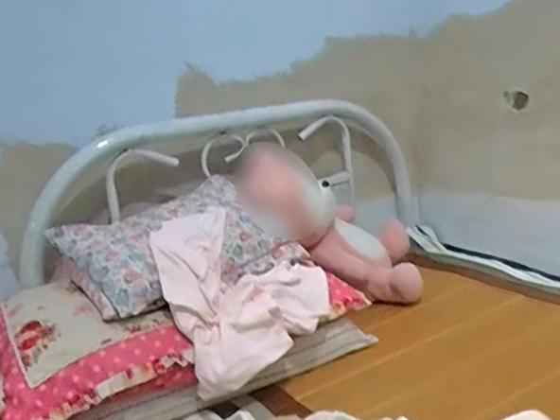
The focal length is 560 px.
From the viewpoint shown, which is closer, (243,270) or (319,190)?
(243,270)

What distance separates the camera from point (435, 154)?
1.825m

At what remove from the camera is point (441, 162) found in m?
1.823

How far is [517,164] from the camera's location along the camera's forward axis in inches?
66.02

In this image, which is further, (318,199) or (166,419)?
(318,199)

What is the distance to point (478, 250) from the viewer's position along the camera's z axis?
179.6cm

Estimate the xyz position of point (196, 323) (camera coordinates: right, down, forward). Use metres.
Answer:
(-0.156, 0.211, 1.045)

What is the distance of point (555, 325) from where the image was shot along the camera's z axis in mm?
1268

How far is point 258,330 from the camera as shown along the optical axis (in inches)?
42.44

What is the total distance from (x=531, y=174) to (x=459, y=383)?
0.809m

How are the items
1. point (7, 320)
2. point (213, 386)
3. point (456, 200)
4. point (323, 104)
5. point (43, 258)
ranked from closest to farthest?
point (213, 386) → point (7, 320) → point (43, 258) → point (323, 104) → point (456, 200)

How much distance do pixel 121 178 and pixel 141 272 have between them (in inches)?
13.15

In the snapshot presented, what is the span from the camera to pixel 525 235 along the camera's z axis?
1698 millimetres

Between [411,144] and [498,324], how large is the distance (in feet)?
2.357

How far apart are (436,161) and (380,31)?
476mm

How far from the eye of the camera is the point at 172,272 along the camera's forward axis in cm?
110.3

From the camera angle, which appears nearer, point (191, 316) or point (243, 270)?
point (191, 316)

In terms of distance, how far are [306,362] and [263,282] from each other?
7.60 inches

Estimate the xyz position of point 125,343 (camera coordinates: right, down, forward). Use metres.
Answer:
(-0.283, 0.245, 1.028)

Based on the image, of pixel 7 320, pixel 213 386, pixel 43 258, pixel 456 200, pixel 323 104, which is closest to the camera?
pixel 213 386

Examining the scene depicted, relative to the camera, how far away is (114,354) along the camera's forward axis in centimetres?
101.2

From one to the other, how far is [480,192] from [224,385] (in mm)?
1104

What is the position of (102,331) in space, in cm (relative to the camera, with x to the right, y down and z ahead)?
(-33.0, 22.6, 104.3)
